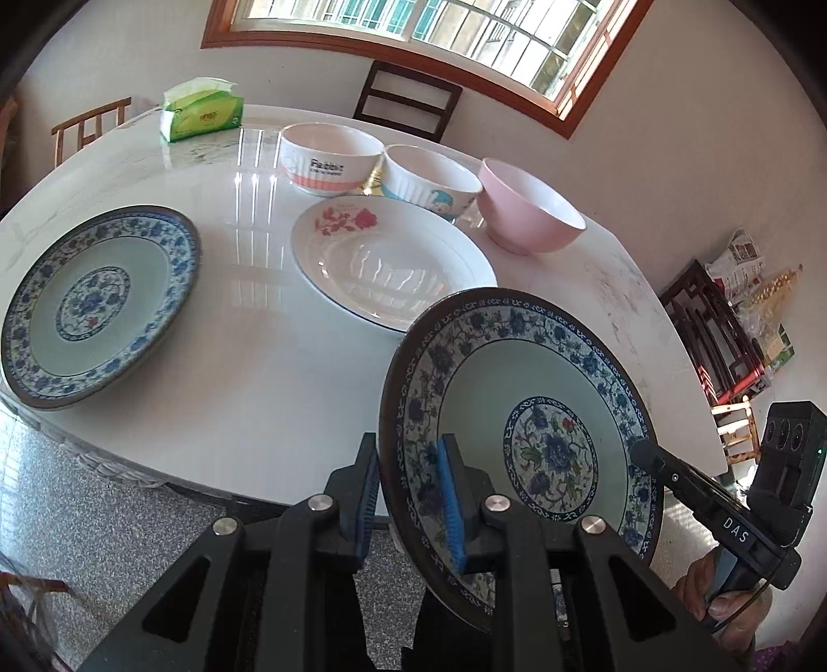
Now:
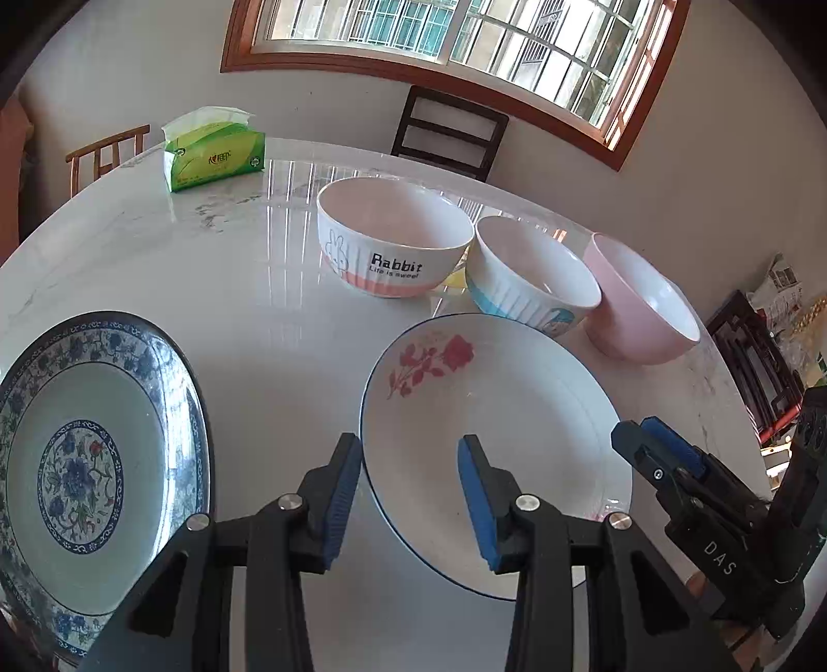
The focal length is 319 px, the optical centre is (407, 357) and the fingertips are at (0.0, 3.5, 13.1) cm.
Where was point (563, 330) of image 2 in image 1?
[447, 211]
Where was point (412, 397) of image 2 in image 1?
[331, 238]
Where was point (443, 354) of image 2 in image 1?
[355, 219]
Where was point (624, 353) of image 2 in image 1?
[512, 239]
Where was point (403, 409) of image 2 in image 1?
[325, 244]
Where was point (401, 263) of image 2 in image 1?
[330, 164]
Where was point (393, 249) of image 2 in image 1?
[324, 156]
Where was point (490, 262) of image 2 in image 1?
[389, 165]
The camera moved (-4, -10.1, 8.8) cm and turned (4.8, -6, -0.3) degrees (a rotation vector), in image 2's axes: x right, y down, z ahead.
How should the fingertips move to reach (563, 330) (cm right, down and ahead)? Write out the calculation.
In image 1: (447, 211)
Lens distortion: too large to triangulate
Depth by eye ≈ 21.3 cm
Right of the camera ≈ 11.4 cm
Down from the camera ≈ -2.0 cm
From the fingertips = (right, down, depth) - fingertips = (11.4, -2.0, 21.3) - (0.0, 3.5, 13.1) = (11.4, -5.5, 8.2) cm
Between the fingers? no
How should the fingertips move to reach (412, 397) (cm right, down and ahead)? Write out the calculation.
In image 1: (331, 238)
Lens distortion: too large to triangulate
Depth by eye ≈ 17.3 cm
Right of the camera = (x - centre x) * depth / focal length = (412 - 407) * 17.3 / 319 = 0.3 cm
Down from the camera = (y - centre y) * depth / focal length = (397 - 357) * 17.3 / 319 = 2.2 cm
From the fingertips = (right, down, depth) - fingertips = (0.3, 2.2, 17.3) - (0.0, 3.5, 13.1) = (0.3, -1.3, 4.2) cm
Between the fingers? no
